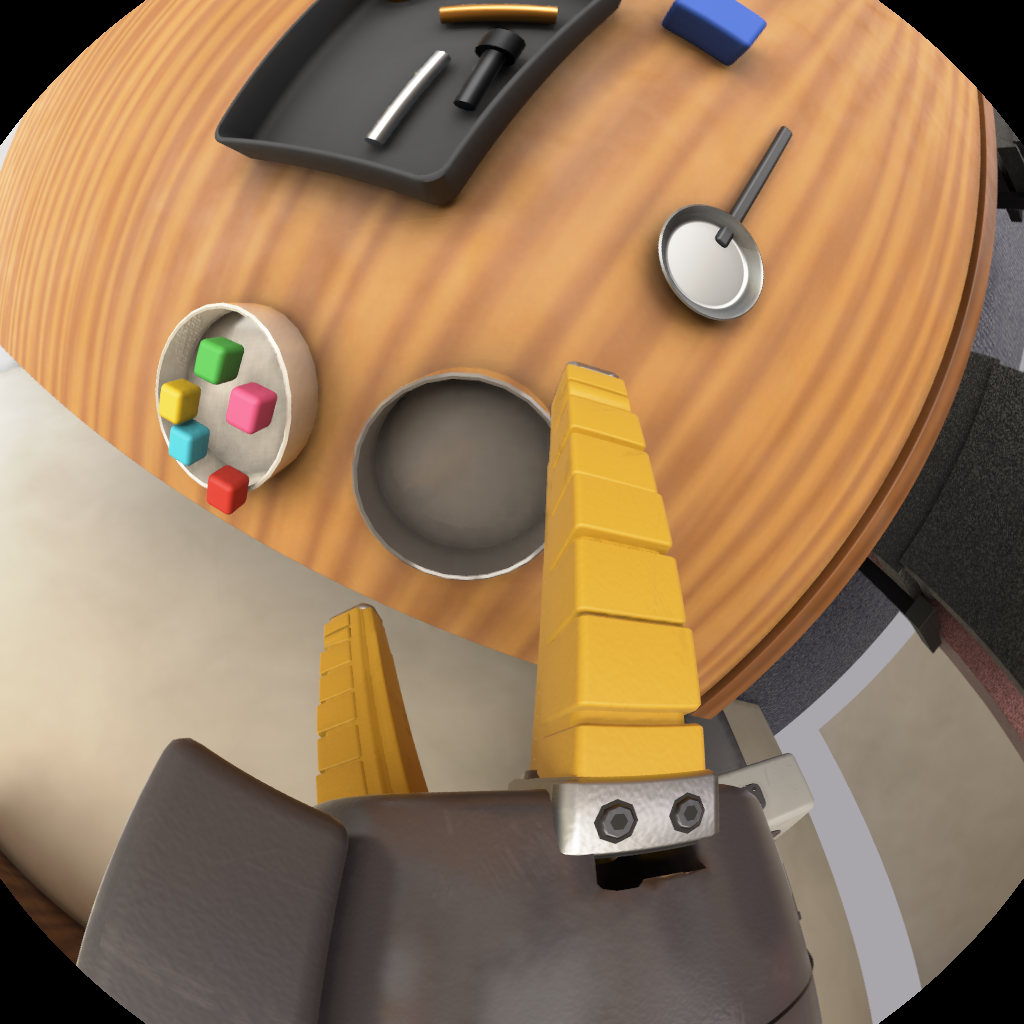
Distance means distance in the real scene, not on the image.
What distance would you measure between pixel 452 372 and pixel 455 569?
93mm

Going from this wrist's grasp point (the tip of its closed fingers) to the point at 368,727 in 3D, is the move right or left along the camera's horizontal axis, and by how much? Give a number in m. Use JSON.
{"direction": "left", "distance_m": 0.041}

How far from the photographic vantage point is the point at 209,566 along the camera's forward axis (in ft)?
2.45

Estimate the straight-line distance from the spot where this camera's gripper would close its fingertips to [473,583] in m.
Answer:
0.08

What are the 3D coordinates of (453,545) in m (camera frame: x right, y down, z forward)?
(-0.031, 0.018, 0.199)

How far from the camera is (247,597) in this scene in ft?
2.49

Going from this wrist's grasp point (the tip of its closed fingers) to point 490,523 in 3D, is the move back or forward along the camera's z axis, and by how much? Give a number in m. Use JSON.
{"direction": "forward", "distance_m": 0.055}

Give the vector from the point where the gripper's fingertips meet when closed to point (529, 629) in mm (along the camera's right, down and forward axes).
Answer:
(8, 48, 92)

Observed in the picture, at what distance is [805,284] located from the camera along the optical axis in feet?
0.44

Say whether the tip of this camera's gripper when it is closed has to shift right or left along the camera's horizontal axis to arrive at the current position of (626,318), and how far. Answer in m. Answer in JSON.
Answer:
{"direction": "right", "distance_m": 0.048}

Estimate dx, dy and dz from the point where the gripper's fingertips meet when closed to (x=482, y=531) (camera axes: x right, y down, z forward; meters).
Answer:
(-0.019, -0.016, 0.057)

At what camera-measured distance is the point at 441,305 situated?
5.85 inches

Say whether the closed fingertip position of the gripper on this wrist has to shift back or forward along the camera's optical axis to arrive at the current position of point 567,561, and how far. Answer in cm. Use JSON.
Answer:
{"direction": "back", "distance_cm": 8.5}

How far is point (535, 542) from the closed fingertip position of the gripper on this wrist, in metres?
0.04

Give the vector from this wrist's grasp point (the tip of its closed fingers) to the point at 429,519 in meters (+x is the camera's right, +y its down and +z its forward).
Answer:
(-0.046, -0.022, 0.053)

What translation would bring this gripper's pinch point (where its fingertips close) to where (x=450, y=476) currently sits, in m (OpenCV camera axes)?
(-0.033, -0.043, 0.043)

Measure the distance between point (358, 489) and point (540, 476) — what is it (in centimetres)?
8.5

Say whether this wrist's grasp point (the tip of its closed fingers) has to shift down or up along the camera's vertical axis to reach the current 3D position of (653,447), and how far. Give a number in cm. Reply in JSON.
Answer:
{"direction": "up", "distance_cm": 5.8}

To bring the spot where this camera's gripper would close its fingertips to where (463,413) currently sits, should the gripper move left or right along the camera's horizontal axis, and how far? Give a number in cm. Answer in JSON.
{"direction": "left", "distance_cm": 2.5}
